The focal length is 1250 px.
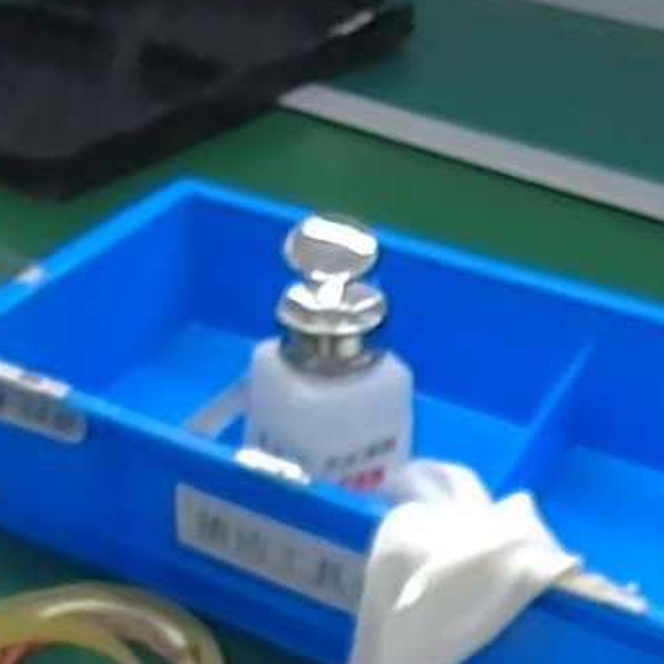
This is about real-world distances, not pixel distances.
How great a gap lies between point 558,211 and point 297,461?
0.65m

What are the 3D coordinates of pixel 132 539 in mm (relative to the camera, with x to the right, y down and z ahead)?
(-80, 83, 499)

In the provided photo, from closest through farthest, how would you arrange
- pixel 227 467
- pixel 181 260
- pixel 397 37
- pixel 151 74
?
1. pixel 227 467
2. pixel 181 260
3. pixel 151 74
4. pixel 397 37

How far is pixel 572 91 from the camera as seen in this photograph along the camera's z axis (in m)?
1.11

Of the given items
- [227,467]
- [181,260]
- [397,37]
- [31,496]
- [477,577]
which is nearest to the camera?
[477,577]

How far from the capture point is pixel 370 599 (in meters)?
0.42

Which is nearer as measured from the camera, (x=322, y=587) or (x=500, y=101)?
(x=322, y=587)

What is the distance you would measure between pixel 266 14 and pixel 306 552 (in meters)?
0.77

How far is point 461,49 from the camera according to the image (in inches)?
43.46

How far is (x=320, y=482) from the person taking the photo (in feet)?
1.47

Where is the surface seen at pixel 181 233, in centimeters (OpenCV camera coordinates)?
(-7.7, -5.0, 63.3)

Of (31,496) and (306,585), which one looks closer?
(306,585)

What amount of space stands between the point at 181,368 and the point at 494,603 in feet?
1.03

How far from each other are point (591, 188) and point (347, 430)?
2.064ft

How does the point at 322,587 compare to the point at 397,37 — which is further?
the point at 397,37

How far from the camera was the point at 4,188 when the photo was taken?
823mm

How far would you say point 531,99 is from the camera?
111.4 cm

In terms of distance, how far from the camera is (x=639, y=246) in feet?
3.48

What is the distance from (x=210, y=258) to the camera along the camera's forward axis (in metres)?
0.67

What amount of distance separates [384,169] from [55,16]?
32.5 cm

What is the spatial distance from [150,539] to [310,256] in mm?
130

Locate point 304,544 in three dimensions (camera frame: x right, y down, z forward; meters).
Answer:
(-0.010, 0.078, 0.458)

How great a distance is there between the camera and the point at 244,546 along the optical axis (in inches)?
18.47
